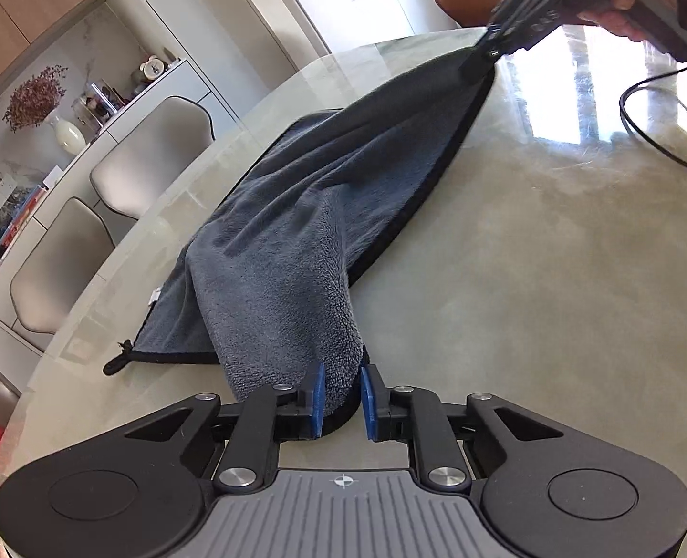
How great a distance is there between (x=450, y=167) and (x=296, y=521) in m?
0.239

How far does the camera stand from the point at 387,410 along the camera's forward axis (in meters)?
0.099

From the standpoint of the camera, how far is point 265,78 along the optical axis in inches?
52.14

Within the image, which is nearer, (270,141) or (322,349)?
(322,349)

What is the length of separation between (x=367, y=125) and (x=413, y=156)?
0.054 m

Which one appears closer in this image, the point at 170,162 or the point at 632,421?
the point at 632,421

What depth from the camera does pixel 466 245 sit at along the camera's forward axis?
0.626 feet

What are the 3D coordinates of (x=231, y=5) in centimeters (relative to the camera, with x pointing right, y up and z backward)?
(-46.1, 113.3, -109.8)

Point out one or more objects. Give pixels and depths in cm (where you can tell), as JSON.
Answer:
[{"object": "black cable", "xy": [652, 143]}, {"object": "pale marbled table", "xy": [555, 277], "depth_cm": 15.1}]

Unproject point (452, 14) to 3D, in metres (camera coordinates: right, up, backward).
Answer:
(0.281, 0.691, -0.710)

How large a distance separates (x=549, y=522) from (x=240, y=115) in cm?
152.9

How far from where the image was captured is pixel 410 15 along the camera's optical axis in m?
1.534

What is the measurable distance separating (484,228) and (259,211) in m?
0.183

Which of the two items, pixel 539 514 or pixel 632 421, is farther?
pixel 632 421

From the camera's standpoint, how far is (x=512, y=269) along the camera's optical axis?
0.166 m

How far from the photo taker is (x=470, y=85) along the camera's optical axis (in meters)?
0.227

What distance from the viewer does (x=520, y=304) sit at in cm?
15.3

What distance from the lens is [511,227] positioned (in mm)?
182
